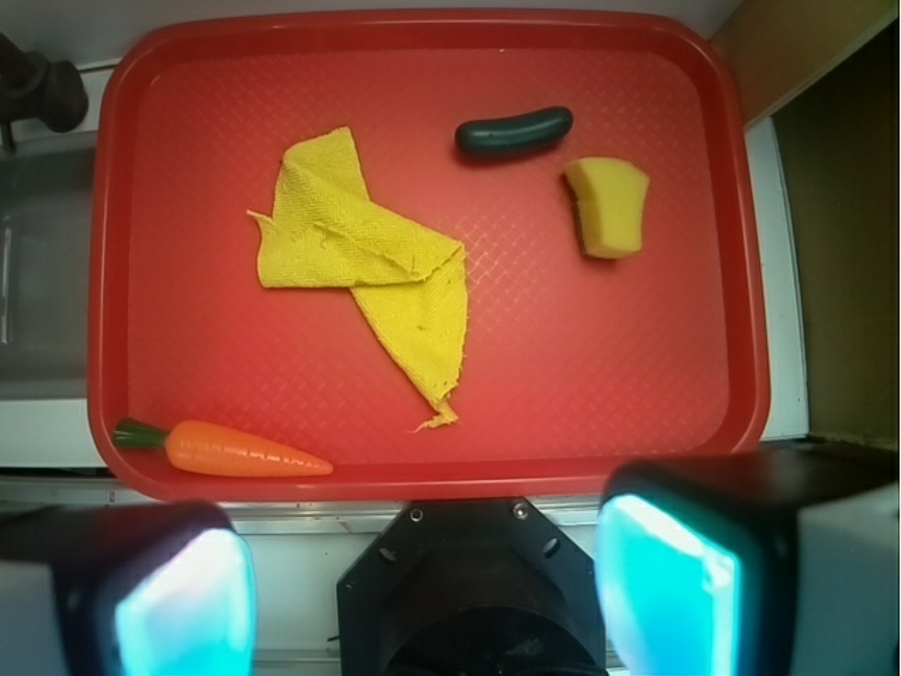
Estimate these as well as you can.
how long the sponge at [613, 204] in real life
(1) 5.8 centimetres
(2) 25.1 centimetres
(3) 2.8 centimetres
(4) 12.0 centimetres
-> (1) 5.8 centimetres
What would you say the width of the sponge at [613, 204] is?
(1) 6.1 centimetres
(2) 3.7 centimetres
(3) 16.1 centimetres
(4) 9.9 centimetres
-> (2) 3.7 centimetres
